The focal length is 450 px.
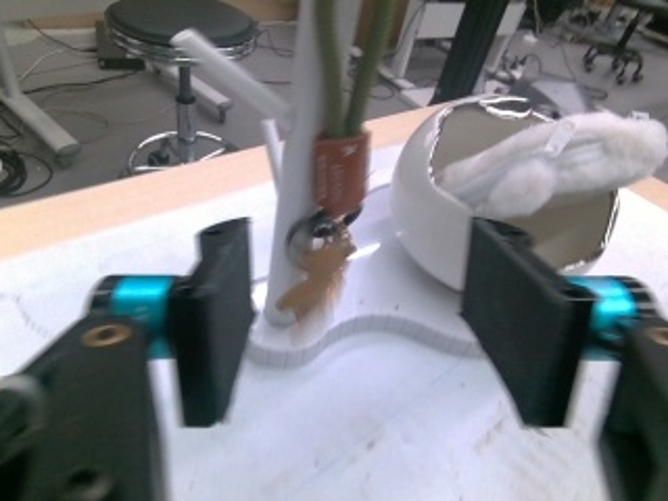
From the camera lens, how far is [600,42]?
3082mm

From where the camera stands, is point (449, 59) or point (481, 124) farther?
point (449, 59)

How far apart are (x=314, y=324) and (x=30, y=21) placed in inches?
91.66

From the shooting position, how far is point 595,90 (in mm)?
2655

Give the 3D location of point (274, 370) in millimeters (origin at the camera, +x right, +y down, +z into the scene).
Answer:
(-33, 66, 247)

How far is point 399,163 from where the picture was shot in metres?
0.28

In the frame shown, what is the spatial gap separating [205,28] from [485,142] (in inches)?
32.41

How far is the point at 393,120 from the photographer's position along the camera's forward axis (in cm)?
54.2

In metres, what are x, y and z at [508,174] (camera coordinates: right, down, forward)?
(0.082, -0.036, 0.215)

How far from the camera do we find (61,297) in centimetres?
25.5

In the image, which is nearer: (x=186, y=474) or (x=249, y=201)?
(x=186, y=474)

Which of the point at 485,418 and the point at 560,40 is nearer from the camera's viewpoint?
the point at 485,418

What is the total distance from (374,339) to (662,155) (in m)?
0.18

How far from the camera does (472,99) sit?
0.897 feet

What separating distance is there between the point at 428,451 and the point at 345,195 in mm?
144

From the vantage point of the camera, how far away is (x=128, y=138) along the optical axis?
4.888 feet

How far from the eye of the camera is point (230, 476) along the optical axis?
20.3 cm
